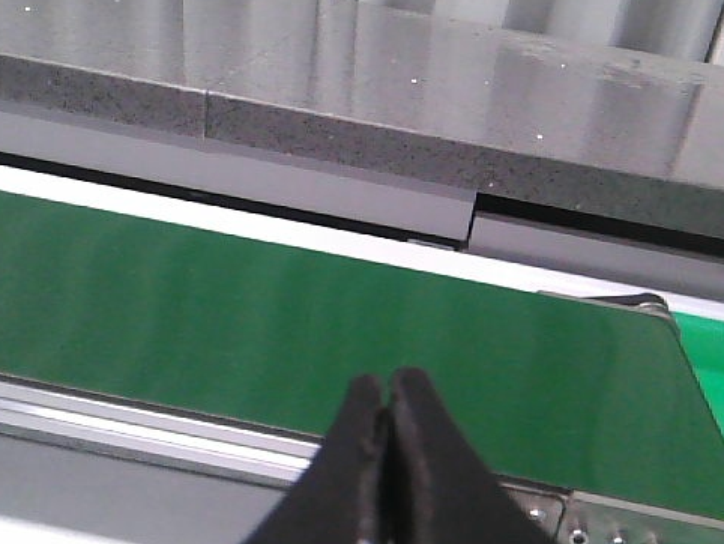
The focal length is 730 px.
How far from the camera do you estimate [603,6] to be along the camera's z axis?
0.930m

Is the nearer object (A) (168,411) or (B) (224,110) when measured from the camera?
(A) (168,411)

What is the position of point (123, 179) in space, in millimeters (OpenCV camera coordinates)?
(-188, -73, 588)

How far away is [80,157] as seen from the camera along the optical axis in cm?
58.2

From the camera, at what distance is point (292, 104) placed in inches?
21.35

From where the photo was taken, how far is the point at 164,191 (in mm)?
589

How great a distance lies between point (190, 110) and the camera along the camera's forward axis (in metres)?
0.546

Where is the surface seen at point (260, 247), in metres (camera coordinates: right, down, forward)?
(-0.056, -0.014, 0.406)

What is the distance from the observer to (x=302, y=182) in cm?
56.6

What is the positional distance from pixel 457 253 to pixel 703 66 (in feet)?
1.797

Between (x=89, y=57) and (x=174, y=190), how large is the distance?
117 millimetres

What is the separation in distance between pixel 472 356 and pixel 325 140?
256mm

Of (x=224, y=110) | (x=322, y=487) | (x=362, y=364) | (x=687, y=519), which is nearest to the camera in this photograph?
(x=322, y=487)

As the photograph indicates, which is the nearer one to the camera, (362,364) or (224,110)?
(362,364)

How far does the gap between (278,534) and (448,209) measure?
49.6 centimetres

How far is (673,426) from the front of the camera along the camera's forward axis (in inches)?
12.25

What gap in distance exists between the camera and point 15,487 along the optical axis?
0.328m

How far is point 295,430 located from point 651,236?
370 millimetres

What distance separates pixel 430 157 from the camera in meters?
0.535

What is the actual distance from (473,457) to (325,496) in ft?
0.062

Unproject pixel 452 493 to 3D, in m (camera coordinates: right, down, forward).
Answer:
(0.010, 0.024, 0.080)

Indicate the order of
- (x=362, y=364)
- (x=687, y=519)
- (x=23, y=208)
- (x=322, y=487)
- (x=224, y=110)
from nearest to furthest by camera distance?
(x=322, y=487), (x=687, y=519), (x=362, y=364), (x=23, y=208), (x=224, y=110)

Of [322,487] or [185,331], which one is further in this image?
[185,331]
